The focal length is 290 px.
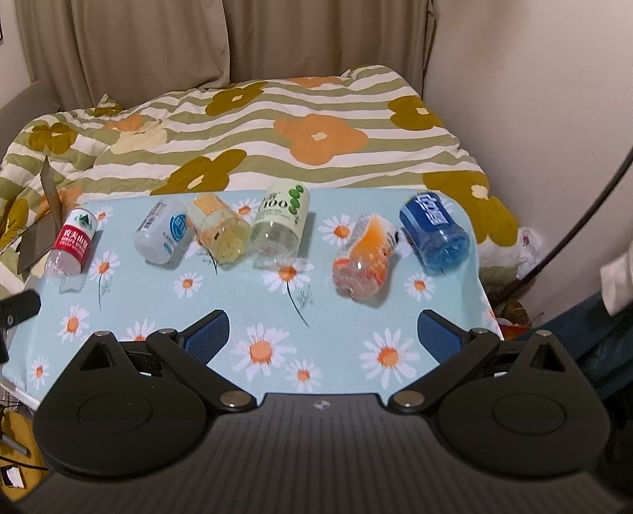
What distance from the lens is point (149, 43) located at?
38.98 inches

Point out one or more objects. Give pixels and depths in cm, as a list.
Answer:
- orange cup (364, 257): 30.2 cm
- red-label cup (71, 245): 32.1 cm
- daisy-print table (325, 356): 29.4 cm
- flowered striped quilt (257, 126): 84.3 cm
- white cup (160, 233): 33.0 cm
- pale green cup (281, 221): 33.7 cm

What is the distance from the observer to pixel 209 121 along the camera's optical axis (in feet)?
3.22

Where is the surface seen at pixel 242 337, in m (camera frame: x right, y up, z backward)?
(-0.085, -0.100, -0.304)

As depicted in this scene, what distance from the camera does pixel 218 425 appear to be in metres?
0.05

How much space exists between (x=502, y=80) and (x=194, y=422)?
101.9cm

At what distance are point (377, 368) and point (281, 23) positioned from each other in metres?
1.39

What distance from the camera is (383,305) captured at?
1.085 ft

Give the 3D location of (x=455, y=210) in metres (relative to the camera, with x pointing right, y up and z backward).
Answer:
(0.201, 0.053, -0.406)

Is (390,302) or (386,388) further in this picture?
(390,302)

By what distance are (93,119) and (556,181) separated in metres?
1.89

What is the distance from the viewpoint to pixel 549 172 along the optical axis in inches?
23.20

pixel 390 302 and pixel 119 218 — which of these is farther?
pixel 119 218

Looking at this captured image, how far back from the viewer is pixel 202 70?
1.13 m

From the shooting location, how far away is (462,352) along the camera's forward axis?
2.93 inches

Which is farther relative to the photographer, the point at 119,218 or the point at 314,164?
the point at 314,164

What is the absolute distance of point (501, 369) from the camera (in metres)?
0.08

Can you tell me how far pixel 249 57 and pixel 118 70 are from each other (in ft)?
2.47
